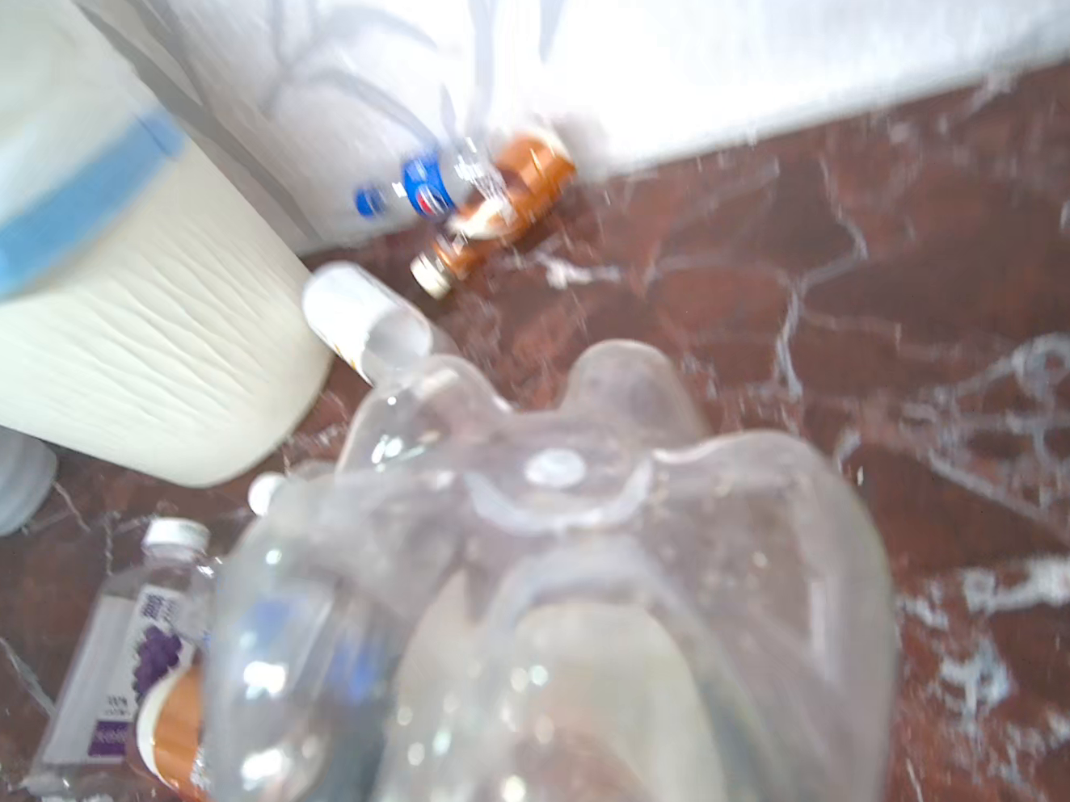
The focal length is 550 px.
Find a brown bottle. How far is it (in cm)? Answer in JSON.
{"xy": [488, 224], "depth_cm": 45.8}
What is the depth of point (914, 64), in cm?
43.7
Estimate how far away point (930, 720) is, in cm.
24.1
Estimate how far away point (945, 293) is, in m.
0.33
